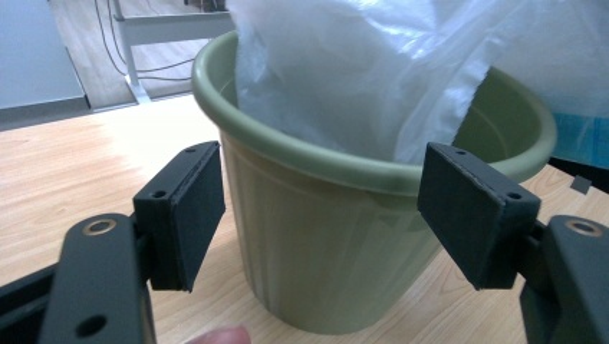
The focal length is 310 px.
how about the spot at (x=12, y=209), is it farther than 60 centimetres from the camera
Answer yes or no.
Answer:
no
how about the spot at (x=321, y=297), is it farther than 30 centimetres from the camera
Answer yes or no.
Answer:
no
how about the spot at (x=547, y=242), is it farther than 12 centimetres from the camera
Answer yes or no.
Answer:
no
